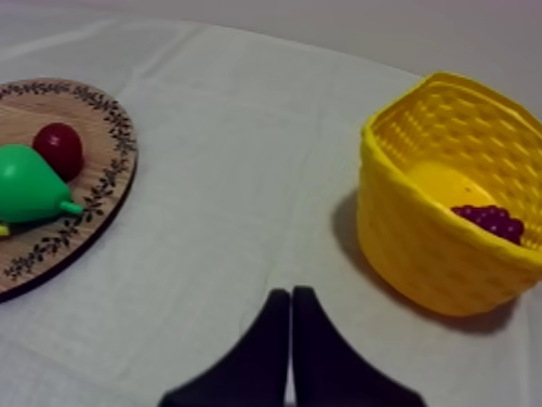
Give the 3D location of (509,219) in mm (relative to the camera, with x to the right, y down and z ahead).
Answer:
(217, 14, 342)

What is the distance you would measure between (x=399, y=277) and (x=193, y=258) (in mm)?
159

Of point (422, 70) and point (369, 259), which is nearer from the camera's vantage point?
point (369, 259)

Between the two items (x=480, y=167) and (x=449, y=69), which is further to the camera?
(x=449, y=69)

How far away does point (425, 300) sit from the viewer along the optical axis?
0.302 metres

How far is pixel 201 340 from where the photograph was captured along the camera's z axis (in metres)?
0.273

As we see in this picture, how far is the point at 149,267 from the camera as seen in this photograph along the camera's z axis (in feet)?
1.010

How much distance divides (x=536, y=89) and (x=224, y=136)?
0.527 metres

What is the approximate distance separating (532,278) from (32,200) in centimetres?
37.1

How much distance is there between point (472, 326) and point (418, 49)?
1.485ft

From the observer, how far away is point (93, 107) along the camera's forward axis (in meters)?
0.420

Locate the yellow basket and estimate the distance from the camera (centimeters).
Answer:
(420, 249), 27.1 centimeters

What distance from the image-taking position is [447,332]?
11.85 inches

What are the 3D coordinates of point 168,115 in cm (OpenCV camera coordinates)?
(-11.2, -9.5, 44.1)

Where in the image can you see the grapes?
(490, 222)

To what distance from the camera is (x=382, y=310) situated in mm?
310

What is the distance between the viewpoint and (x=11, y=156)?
0.285 metres

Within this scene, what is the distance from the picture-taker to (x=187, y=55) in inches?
21.16

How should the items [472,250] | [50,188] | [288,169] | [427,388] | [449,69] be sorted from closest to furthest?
[472,250], [427,388], [50,188], [288,169], [449,69]
